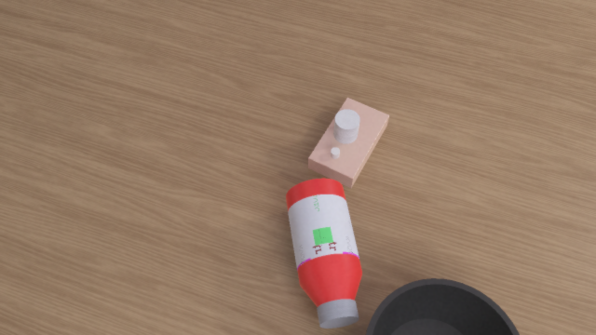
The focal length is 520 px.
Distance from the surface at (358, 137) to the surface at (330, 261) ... 14.1 centimetres
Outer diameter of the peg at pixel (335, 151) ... 0.8 centimetres
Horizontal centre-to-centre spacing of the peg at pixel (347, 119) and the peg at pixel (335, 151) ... 2.6 centimetres
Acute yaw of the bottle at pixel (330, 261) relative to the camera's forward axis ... 9°
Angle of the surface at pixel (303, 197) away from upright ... 60°
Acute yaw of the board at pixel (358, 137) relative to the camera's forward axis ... 29°
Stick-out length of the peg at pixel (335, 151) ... 0.7 centimetres
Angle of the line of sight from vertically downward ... 31°
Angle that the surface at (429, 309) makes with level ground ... 63°
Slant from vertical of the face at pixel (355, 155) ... 90°
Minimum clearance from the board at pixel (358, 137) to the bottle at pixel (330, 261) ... 1.8 centimetres
